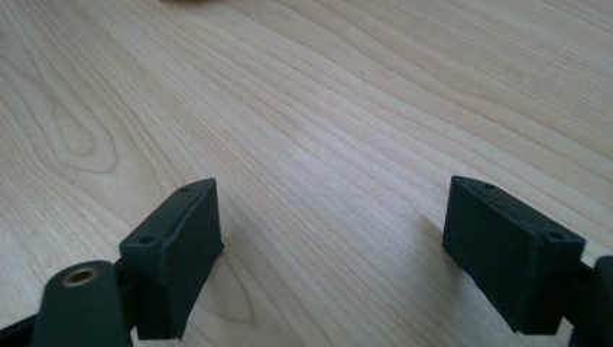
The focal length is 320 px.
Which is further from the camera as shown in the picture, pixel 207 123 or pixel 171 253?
pixel 207 123

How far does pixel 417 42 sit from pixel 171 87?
118 millimetres

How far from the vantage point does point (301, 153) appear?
0.121 meters

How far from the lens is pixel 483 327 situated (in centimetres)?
9.1

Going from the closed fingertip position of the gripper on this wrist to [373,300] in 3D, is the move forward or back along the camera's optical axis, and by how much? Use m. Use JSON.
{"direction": "back", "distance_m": 0.017}

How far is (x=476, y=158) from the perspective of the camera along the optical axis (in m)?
0.120

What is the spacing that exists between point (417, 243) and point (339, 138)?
1.92 inches

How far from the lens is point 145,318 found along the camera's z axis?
0.061 m

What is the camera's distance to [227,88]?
138 millimetres

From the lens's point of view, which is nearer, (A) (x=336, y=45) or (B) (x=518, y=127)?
(B) (x=518, y=127)

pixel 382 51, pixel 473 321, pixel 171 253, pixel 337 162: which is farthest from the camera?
pixel 382 51

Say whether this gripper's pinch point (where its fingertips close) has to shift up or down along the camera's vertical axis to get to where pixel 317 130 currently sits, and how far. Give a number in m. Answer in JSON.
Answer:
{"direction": "up", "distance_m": 0.024}

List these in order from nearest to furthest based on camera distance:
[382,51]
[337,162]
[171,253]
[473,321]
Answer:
[171,253] → [473,321] → [337,162] → [382,51]

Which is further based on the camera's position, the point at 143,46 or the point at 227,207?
the point at 143,46

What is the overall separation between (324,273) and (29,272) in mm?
94

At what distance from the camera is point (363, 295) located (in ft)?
0.315

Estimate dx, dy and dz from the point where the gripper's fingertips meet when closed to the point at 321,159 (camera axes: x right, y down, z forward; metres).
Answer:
(-0.003, -0.012, 0.008)

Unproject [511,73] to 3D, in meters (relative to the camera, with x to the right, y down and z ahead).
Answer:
(0.094, -0.046, 0.142)

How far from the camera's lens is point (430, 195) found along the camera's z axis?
4.43 inches

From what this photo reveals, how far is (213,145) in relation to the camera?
12.3 centimetres

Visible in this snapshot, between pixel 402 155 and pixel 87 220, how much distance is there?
116 millimetres

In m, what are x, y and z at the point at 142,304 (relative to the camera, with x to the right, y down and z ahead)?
(-0.032, 0.025, 0.061)

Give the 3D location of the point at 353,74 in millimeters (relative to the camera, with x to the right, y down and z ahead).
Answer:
(21, -45, 142)

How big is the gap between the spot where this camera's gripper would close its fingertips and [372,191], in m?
0.015

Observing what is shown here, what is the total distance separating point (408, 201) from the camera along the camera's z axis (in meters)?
0.111

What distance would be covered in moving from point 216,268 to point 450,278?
7.4 cm

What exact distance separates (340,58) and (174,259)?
11.9 centimetres
